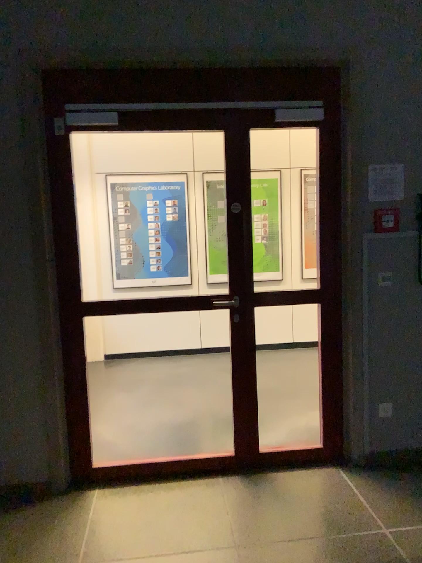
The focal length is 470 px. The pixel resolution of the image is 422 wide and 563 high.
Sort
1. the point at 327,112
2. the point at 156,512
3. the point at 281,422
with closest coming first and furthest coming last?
the point at 156,512, the point at 327,112, the point at 281,422

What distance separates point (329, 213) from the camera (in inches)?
109

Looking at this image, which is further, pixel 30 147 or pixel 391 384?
pixel 391 384

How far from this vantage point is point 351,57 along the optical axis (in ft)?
8.71

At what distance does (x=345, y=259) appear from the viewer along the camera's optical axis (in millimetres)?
2771

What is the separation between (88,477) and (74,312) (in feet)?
3.24

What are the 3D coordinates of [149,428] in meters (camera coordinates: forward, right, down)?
(3.47, -0.45, 1.14)

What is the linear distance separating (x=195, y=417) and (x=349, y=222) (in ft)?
6.40

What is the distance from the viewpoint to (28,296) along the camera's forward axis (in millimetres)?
2643

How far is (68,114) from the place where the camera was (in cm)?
256

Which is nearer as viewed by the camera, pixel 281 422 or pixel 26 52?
pixel 26 52

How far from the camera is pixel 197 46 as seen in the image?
2.58 m

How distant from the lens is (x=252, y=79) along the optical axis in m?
2.63

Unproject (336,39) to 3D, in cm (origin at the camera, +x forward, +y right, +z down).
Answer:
(264, 71, -133)

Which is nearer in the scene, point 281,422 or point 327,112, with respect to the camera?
point 327,112

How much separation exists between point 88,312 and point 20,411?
2.24 ft

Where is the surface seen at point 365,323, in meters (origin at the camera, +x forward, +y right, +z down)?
(2.82, 0.93, 0.29)

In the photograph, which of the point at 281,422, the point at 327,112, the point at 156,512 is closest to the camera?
the point at 156,512

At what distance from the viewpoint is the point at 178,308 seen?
2785 mm

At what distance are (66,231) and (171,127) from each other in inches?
32.8

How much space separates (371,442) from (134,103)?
8.09 feet

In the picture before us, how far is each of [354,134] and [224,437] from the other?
2.20 metres

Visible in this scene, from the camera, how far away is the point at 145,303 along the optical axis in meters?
2.77
